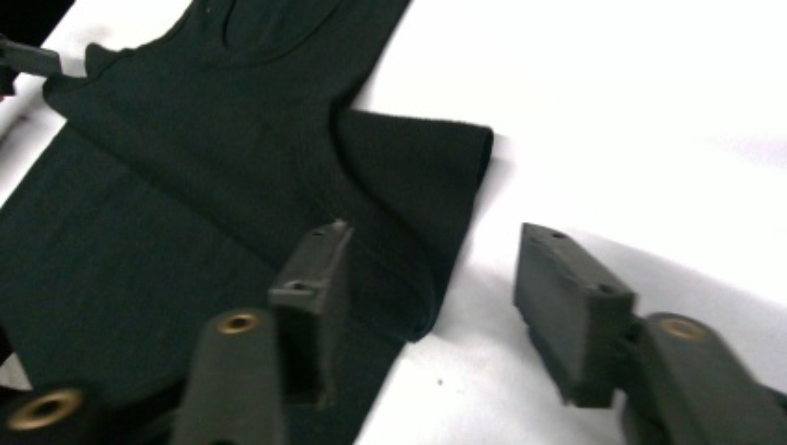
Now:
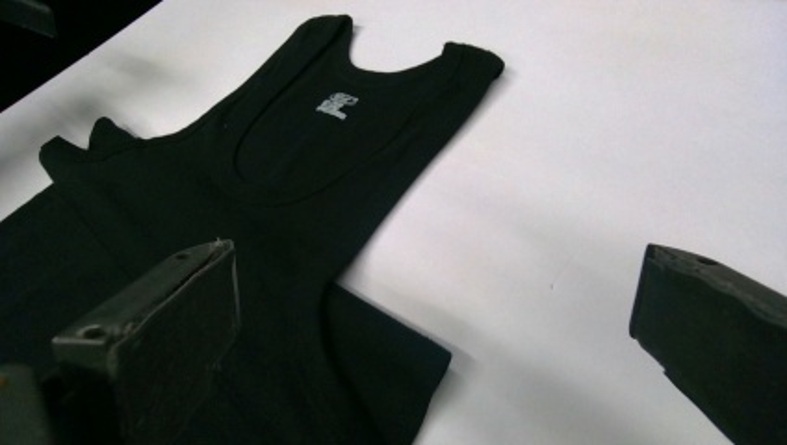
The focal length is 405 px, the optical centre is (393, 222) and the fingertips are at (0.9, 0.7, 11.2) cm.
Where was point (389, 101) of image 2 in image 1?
out of view
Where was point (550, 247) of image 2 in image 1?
out of view
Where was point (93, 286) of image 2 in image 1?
[115, 196]
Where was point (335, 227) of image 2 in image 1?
[335, 53]
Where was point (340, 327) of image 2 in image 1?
[355, 143]
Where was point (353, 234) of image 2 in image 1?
[357, 53]
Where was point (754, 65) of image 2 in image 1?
out of view
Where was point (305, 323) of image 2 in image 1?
[317, 150]
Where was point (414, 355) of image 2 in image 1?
[446, 139]
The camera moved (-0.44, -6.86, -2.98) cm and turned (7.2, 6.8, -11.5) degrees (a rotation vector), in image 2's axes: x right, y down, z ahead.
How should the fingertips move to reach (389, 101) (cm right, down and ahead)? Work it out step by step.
In image 1: out of view, so can't triangulate
Depth by eye ≈ 28.8 cm
Right of the camera = (x − centre x) × depth / focal length = (389 − 393) × 28.8 / 405 = -0.3 cm
Down from the camera = (y − centre y) × depth / focal length = (101 − 222) × 28.8 / 405 = -8.6 cm
Offset = (right, down, depth) − fingertips = (-0.3, -8.6, 28.8) − (0.9, 0.7, 11.2) = (-1.2, -9.3, 17.6) cm
Between the fingers? no
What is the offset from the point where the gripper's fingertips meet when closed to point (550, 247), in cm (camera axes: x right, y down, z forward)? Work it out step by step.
In image 1: out of view, so can't triangulate
Depth by eye ≈ 19.9 cm
Right of the camera = (x − centre x) × depth / focal length = (550 − 393) × 19.9 / 405 = 7.7 cm
Down from the camera = (y − centre y) × depth / focal length = (247 − 222) × 19.9 / 405 = 1.2 cm
Offset = (right, down, depth) − fingertips = (7.7, 1.2, 19.9) − (0.9, 0.7, 11.2) = (6.8, 0.5, 8.7) cm
Between the fingers? no
